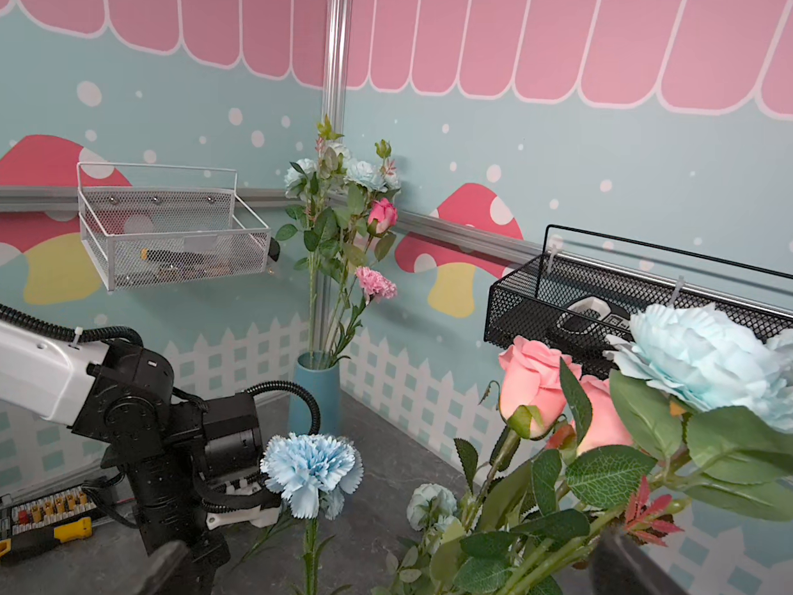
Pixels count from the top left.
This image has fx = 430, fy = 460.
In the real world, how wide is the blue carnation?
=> about 7.0 cm
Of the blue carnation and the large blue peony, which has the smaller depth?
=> the large blue peony
